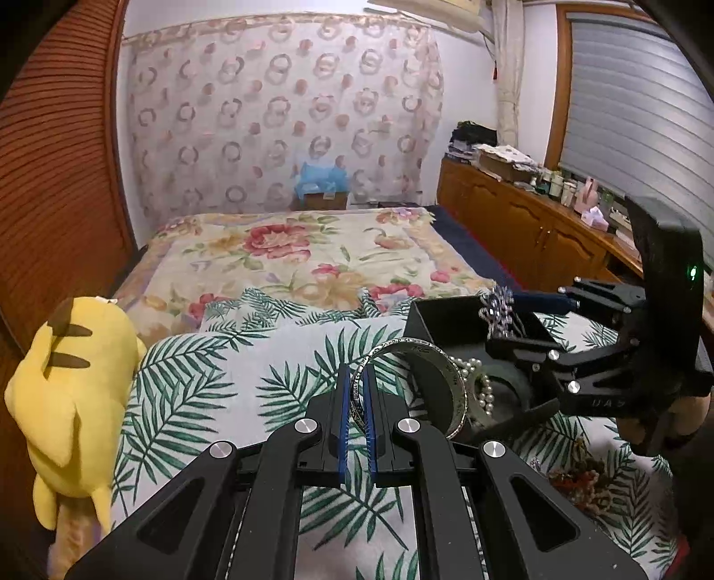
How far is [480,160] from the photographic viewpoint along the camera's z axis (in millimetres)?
1593

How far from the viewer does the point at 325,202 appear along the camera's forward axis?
1.715 meters

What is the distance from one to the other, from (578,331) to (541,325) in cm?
16.5

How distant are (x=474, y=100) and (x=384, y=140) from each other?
0.905m

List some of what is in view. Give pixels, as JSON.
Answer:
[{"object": "silver bangle", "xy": [413, 384]}]

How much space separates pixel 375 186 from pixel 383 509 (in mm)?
2107

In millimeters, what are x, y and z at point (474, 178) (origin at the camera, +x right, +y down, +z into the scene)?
(841, -895, 1686)

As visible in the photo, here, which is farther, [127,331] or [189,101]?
[189,101]

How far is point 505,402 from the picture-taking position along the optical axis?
22.0cm

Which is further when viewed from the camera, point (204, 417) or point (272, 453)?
point (204, 417)

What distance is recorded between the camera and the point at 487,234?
5.494ft

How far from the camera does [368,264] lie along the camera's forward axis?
3.084ft

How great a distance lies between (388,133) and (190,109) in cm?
143.0

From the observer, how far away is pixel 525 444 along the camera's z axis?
186 mm

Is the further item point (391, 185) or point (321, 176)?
point (391, 185)

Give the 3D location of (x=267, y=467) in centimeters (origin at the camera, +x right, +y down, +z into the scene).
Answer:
(-2.3, 4.3, 6.0)

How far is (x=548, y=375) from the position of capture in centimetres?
12.9

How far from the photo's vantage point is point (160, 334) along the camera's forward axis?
1.801ft
